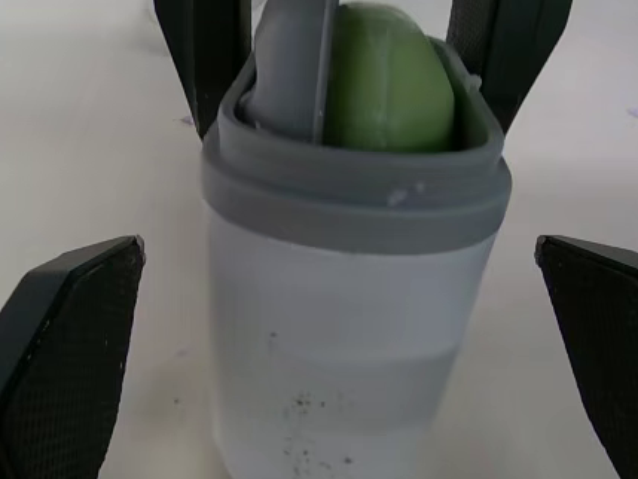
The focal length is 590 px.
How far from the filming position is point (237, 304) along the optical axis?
0.272ft

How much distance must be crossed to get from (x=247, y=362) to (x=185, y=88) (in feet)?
0.165

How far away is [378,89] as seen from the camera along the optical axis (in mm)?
74

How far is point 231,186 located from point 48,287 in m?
0.026

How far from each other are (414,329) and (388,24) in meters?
0.041

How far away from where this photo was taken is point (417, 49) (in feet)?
0.255

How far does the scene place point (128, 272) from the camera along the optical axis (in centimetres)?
8.9

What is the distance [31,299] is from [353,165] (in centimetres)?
4.2

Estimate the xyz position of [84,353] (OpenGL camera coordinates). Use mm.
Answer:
(-30, -14, -72)

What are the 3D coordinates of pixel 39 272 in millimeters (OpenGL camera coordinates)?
(-37, -4, -76)

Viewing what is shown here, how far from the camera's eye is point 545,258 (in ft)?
0.305

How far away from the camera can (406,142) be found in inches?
3.01

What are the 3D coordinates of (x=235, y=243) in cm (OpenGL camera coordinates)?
(-1.1, 0.0, -7.7)

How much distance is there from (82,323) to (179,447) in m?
0.041

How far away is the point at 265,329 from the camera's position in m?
0.082

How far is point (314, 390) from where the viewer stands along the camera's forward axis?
0.085 m

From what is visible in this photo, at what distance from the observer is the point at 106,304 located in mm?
80

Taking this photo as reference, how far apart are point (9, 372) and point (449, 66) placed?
0.073 metres
